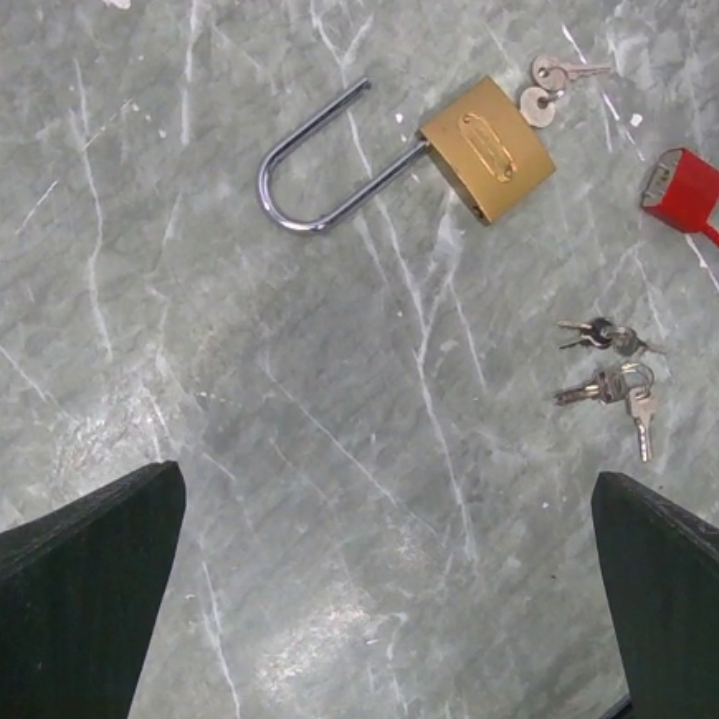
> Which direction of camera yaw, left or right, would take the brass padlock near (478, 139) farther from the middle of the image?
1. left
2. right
1. left
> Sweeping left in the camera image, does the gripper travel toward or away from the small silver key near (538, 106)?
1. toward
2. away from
2. away from
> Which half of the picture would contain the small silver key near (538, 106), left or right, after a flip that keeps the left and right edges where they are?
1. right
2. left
1. right
